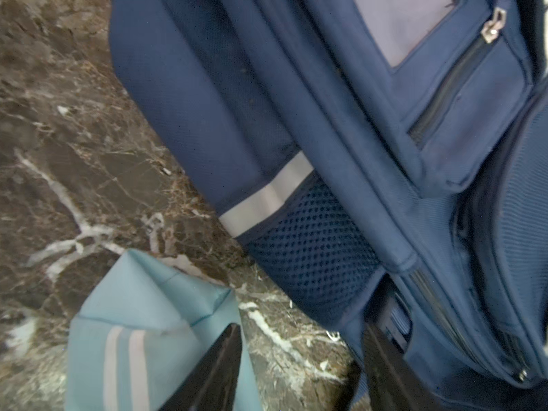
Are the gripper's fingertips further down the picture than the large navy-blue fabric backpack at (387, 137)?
Yes.
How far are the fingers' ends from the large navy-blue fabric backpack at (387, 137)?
0.084 m.
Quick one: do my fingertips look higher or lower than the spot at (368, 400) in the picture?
Higher.
